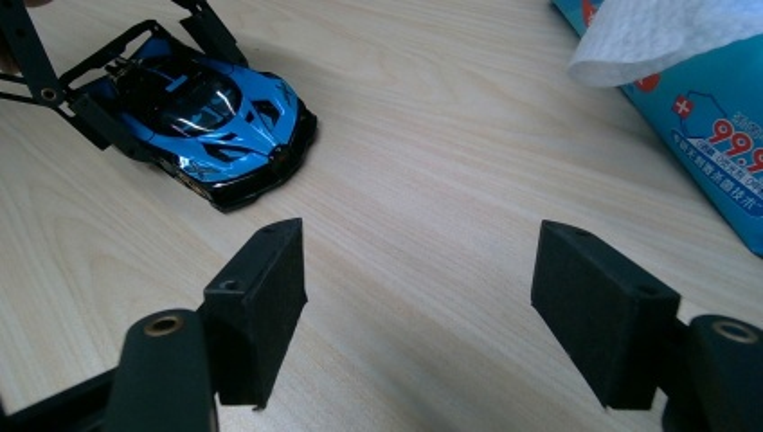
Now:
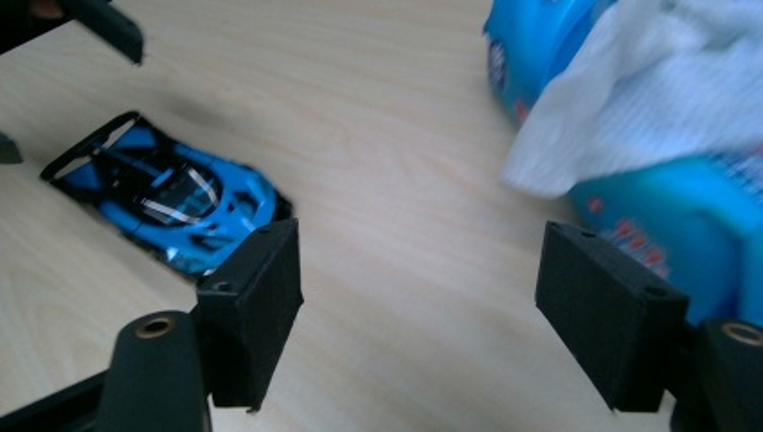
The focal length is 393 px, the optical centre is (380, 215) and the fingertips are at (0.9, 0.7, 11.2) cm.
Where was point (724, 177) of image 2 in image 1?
out of view
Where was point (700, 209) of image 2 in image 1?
out of view
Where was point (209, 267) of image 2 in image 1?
[225, 178]
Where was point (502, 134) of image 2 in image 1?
[561, 48]
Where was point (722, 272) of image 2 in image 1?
out of view
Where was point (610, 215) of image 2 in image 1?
[702, 118]
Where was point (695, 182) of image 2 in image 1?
out of view
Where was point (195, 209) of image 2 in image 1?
[211, 118]
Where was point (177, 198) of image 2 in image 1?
[193, 107]
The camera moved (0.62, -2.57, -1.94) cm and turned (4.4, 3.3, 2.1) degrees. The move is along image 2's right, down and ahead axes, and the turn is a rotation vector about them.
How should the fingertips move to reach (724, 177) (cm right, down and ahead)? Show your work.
Match in image 1: out of view, so can't triangulate
Estimated depth ≈ 12.2 cm
Right of the camera = (x − centre x) × depth / focal length = (724 − 380) × 12.2 / 393 = 10.7 cm
Down from the camera = (y − centre y) × depth / focal length = (177 − 215) × 12.2 / 393 = -1.2 cm
Offset = (right, down, depth) − fingertips = (10.7, -1.2, 12.2) − (0.9, 0.7, 11.2) = (9.8, -1.9, 1.0) cm
Between the fingers? no
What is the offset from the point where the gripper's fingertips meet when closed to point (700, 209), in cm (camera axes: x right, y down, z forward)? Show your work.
Match in image 1: out of view, so can't triangulate
Estimated depth ≈ 12.1 cm
Right of the camera = (x − centre x) × depth / focal length = (700 − 380) × 12.1 / 393 = 9.9 cm
Down from the camera = (y − centre y) × depth / focal length = (209 − 215) × 12.1 / 393 = -0.2 cm
Offset = (right, down, depth) − fingertips = (9.9, -0.2, 12.1) − (0.9, 0.7, 11.2) = (9.0, -0.9, 0.9) cm
Between the fingers? no
